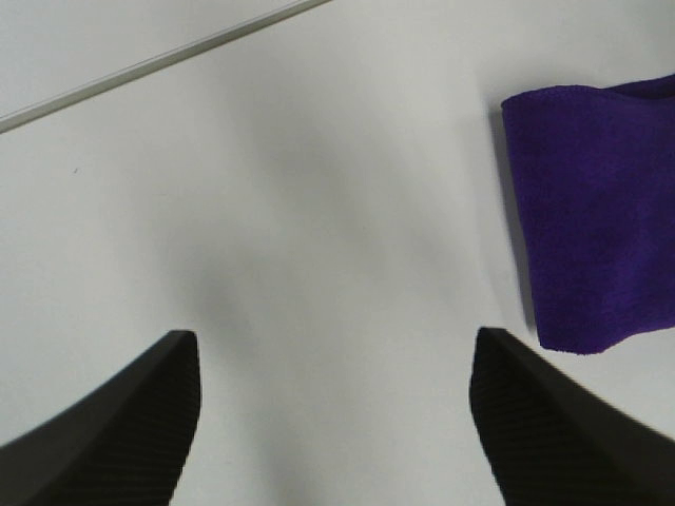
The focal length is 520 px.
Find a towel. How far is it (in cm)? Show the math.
Location: (590, 211)
Edges: (581, 85), (607, 348)
Apparent size = √((607 − 581)² + (348 − 85)²) = 264 px
True size ≈ 13.3 cm
Distance = focal length × true size / apparent size = 520 × 13.3 / 264 = 26.2 cm
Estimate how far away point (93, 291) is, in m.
0.253
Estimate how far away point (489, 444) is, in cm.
11.1
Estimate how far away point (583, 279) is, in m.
0.266
